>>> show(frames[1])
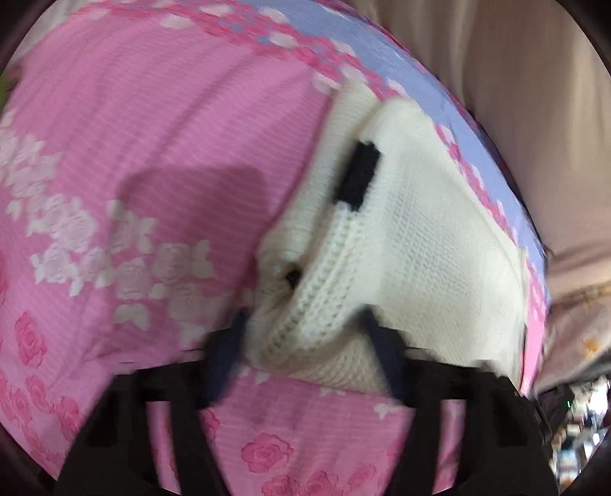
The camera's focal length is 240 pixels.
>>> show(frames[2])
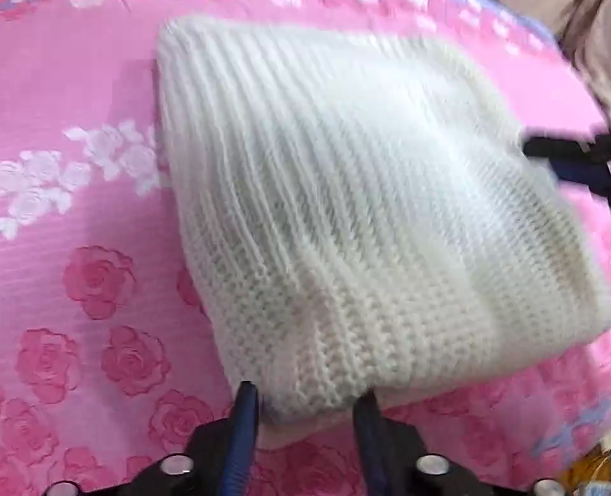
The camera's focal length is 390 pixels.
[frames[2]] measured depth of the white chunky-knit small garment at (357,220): 148 millimeters
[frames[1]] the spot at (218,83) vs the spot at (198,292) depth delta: 23 millimeters
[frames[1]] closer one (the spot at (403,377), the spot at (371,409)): the spot at (403,377)
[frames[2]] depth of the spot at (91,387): 143 millimeters
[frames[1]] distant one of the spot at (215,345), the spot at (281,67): the spot at (281,67)
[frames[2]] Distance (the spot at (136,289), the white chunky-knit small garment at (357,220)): 105 millimeters
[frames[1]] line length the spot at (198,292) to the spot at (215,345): 40 millimeters
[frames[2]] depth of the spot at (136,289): 170 millimeters
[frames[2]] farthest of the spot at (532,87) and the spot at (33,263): the spot at (532,87)
